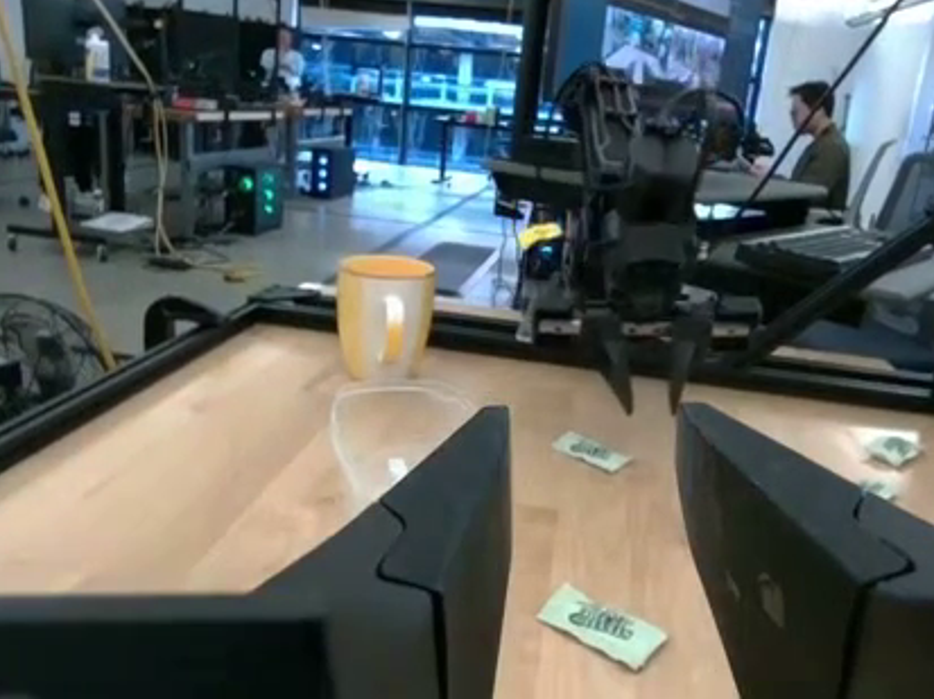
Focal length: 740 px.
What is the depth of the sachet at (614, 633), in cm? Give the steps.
Physical size: about 5.9 cm
Endpoints: (548, 600), (653, 653)
Size in the image = sqrt((653 - 548)^2 + (653 - 600)^2) = 118 px
Distance = focal length * physical size / size in the image = 740 * 5.9 / 118 = 37.0 cm
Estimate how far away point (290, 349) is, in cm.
70.9
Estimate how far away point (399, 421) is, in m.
0.560
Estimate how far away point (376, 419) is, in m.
0.560
